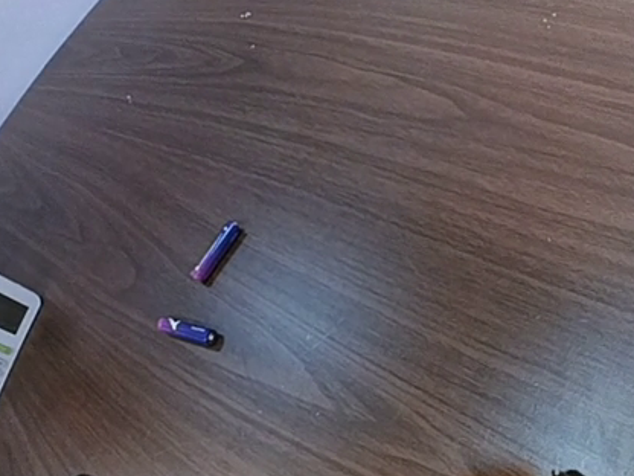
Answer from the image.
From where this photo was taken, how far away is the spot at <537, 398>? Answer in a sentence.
The spot at <537, 398> is at a depth of 21.3 cm.
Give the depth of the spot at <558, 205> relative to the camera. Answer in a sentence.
From where the picture was taken, the spot at <558, 205> is about 25.0 cm away.
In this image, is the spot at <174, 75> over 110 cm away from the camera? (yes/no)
no
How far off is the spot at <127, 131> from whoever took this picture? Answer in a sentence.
In camera coordinates, the spot at <127, 131> has a depth of 44.9 cm.
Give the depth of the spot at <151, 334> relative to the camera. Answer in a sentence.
The depth of the spot at <151, 334> is 32.5 cm.
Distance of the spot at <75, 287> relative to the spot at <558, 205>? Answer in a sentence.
From the spot at <558, 205> to the spot at <75, 287> it is 35.0 cm.
